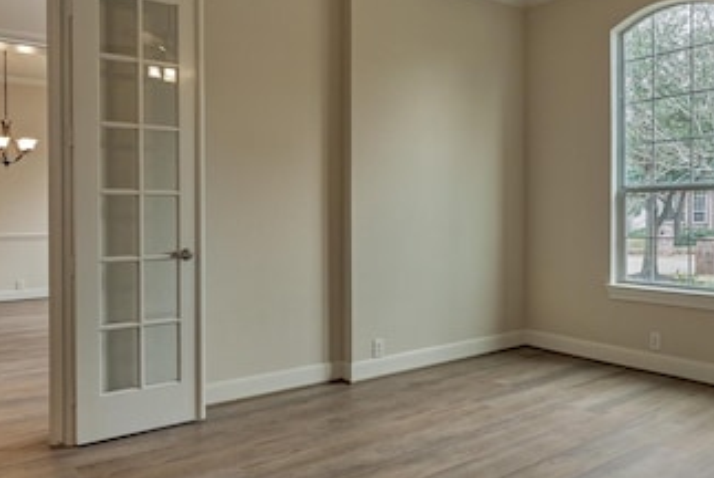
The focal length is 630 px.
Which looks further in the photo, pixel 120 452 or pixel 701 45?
pixel 701 45

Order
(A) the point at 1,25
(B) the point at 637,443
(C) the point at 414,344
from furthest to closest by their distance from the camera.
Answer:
(A) the point at 1,25 > (C) the point at 414,344 > (B) the point at 637,443

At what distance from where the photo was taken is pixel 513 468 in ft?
9.59

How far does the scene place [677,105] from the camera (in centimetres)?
426

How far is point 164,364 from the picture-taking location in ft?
12.3

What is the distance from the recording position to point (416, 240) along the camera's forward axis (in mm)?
4756

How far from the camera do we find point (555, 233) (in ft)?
16.8

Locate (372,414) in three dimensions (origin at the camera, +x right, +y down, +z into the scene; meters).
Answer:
(0.12, 1.02, 3.78)

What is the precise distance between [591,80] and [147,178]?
331cm

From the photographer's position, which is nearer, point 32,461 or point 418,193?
point 32,461

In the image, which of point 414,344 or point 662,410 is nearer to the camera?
point 662,410

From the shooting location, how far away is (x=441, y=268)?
4.90m

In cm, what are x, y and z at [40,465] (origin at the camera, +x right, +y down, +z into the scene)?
(-145, 106, 330)

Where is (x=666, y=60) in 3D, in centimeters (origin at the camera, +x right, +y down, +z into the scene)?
(228, -131, 432)

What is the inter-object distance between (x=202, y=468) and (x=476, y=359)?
8.15 feet

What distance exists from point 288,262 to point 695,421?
268 cm

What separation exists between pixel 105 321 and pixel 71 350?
20 cm

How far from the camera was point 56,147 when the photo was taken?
3.49 meters

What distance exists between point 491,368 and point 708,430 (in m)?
1.72

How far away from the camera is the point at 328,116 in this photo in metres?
4.45

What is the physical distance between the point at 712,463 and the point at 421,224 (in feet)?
8.42

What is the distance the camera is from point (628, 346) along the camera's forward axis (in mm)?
4545

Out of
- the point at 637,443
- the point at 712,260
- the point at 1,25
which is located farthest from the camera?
the point at 1,25
